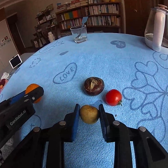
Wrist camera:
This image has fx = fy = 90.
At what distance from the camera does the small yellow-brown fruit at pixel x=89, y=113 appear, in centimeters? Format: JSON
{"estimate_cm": 10.4}
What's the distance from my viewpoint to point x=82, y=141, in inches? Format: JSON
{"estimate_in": 4.5}
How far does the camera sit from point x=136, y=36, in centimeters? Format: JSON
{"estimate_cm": 34.2}
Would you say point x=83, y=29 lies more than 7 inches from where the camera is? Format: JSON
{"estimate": true}
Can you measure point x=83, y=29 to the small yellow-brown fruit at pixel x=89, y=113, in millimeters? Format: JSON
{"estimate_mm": 356}
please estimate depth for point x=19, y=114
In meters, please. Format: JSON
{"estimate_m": 0.068}
